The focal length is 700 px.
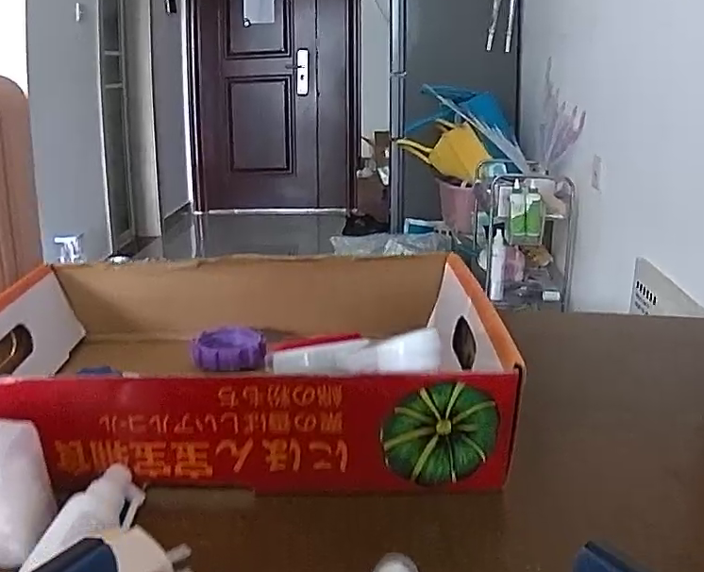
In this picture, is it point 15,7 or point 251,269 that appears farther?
point 15,7

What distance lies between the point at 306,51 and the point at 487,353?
4464 millimetres

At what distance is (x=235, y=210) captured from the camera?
486.9cm

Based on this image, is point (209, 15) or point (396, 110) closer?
point (396, 110)

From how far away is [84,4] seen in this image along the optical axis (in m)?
3.02

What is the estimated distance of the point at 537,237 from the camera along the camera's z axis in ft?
6.46

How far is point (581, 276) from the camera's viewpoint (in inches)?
76.46

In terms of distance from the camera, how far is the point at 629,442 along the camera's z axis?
398 millimetres

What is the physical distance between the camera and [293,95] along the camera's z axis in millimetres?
4622

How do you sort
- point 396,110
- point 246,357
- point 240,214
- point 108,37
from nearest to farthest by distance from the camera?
point 246,357 < point 396,110 < point 108,37 < point 240,214

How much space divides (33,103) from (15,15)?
14.95 inches

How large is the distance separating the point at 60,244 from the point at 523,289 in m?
1.97

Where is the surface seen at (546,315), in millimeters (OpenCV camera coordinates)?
(174, 24, 613)

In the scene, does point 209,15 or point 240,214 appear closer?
point 209,15

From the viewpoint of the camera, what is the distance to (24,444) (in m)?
0.28

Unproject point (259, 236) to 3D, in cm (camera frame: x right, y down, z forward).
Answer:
(-55.5, -30.4, 424.2)

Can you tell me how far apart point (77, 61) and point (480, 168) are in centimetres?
197.4

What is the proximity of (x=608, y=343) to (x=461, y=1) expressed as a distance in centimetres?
260.7

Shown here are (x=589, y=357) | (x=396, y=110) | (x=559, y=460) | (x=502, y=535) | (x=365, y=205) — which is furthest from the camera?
(x=365, y=205)

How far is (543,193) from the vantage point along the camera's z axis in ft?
6.38

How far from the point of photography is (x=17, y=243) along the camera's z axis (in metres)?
0.57

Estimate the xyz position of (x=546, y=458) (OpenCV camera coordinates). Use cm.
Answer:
(11.1, 9.6, 38.1)

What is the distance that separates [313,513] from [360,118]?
4484 millimetres
